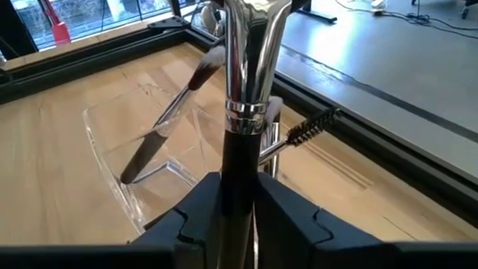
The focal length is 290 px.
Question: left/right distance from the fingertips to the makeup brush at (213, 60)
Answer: 0.011m to the left, approximately.

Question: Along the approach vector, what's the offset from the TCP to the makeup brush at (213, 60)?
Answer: Still 0.068m.

